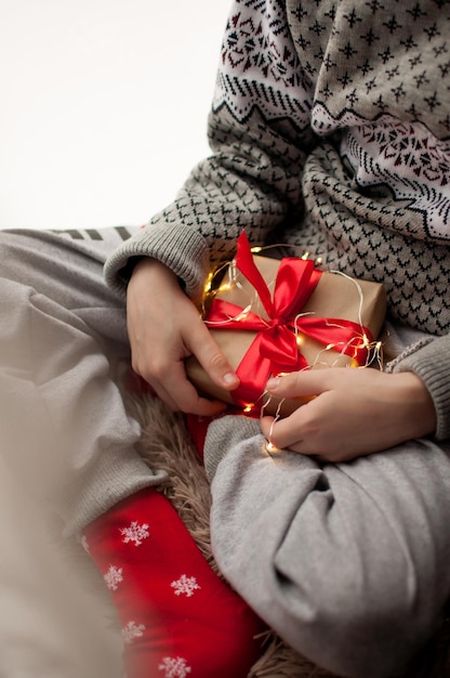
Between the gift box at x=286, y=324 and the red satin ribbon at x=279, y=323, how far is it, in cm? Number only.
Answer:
0.6
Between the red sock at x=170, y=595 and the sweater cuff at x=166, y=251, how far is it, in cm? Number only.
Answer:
29.7
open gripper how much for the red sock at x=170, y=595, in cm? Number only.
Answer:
8.8
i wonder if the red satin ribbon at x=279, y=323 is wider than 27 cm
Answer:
no
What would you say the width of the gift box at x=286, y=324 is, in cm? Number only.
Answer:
18.1
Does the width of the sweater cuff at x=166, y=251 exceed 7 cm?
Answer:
yes
